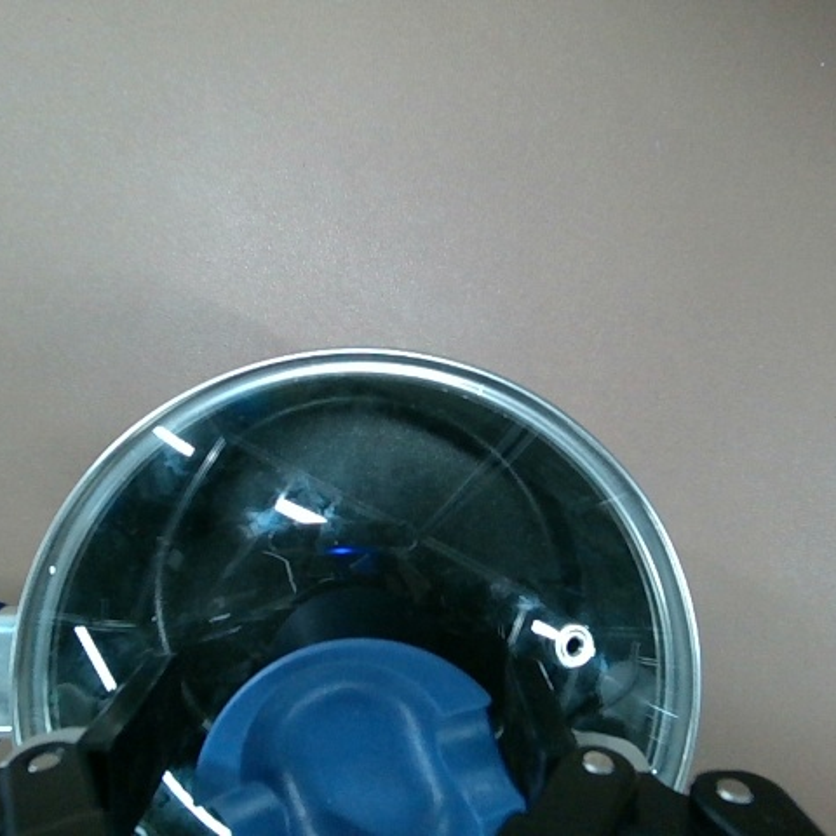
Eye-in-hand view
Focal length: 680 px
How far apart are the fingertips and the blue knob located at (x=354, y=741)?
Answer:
Roughly 3.4 centimetres.
